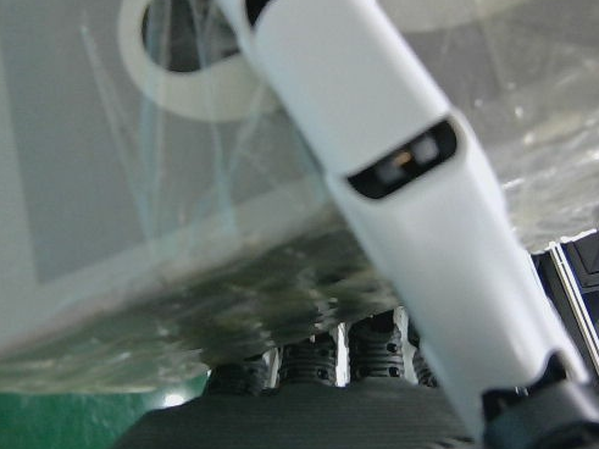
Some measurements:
Could you estimate how far the point at (x=497, y=1) is from the camera?
95 millimetres

the depth at the point at (x=29, y=380)?
135 millimetres

What distance separates the point at (x=118, y=301) from the camera?
100 millimetres

Estimate how far from the lens the point at (x=134, y=145) is.
104 millimetres

depth check: the point at (x=436, y=33) beyond the point at (x=362, y=288)? Write 1 for yes and 0 for no.
0

Can you tell how far the point at (x=438, y=428) is from the camera?
99 millimetres

Tell me the distance between the point at (x=118, y=301) and the point at (x=436, y=33).
72 millimetres

